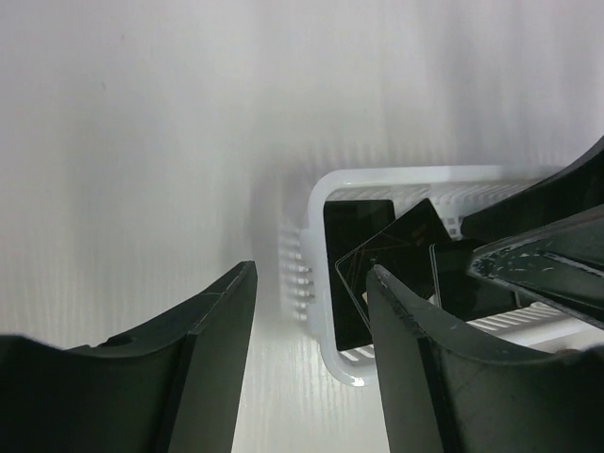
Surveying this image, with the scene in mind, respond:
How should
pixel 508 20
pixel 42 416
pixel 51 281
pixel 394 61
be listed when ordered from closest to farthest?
1. pixel 42 416
2. pixel 51 281
3. pixel 394 61
4. pixel 508 20

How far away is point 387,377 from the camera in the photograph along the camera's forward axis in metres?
0.108

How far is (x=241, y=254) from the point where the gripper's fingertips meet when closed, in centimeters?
6.9

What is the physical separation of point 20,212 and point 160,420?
157 mm

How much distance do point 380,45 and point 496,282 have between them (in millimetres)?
167

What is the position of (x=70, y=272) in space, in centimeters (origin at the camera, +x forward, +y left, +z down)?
(17.6, 11.4, 2.2)

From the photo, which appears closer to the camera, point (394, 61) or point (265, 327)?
point (265, 327)

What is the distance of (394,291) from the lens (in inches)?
4.44

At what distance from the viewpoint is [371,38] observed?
24.2 cm

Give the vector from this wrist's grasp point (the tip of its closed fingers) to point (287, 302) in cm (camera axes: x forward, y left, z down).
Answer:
(6.6, 1.2, 2.5)

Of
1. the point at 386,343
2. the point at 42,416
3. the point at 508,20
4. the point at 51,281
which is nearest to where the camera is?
the point at 42,416

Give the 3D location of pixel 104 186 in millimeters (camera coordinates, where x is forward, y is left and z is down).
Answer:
(183, 101, -20)

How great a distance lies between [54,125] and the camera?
0.577 feet

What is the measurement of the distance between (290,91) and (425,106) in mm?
99

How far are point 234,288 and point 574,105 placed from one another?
0.347m

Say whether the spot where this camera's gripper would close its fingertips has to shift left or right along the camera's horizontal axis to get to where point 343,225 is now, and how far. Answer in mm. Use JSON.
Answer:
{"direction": "right", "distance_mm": 21}

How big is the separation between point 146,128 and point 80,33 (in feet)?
0.178

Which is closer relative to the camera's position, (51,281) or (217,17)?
(51,281)

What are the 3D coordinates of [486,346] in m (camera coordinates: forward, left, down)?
(0.074, -0.036, 0.024)

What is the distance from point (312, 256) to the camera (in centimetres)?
19.1

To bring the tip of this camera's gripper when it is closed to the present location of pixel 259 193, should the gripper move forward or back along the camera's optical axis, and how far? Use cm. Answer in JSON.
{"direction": "forward", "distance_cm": 6.2}

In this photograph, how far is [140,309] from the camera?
0.614 feet

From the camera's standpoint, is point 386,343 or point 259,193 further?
point 259,193

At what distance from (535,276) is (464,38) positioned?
187 mm

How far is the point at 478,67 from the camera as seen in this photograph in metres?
0.276

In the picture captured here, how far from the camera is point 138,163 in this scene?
189mm

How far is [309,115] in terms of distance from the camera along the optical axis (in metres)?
0.224
